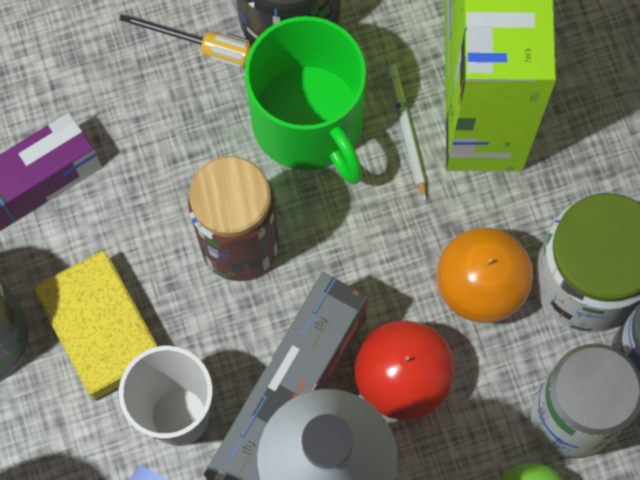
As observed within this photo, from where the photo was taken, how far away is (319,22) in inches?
48.16

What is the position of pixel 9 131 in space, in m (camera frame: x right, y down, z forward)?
(-0.254, -0.089, 1.305)

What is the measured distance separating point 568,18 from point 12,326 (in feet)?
1.712

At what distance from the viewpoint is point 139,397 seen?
1189mm

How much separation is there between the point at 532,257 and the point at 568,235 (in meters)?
0.106

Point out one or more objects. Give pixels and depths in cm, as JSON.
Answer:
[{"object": "cup", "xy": [167, 395], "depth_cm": 124.1}, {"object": "jar", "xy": [234, 218], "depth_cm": 113.9}]

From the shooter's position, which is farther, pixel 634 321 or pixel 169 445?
pixel 169 445

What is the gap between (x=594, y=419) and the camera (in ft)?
3.657

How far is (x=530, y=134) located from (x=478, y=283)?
0.120 m

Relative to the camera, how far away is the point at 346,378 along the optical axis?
124.7 cm

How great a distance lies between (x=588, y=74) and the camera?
1.315m

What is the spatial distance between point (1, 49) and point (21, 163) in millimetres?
129

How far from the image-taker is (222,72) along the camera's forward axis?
4.324ft

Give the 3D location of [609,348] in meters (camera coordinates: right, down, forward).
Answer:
(0.205, 0.077, 1.130)

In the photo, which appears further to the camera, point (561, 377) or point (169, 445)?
point (169, 445)

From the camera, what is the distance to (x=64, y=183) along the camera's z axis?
127.5 centimetres

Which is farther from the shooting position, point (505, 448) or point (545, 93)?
point (505, 448)

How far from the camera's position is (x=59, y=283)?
4.051 ft
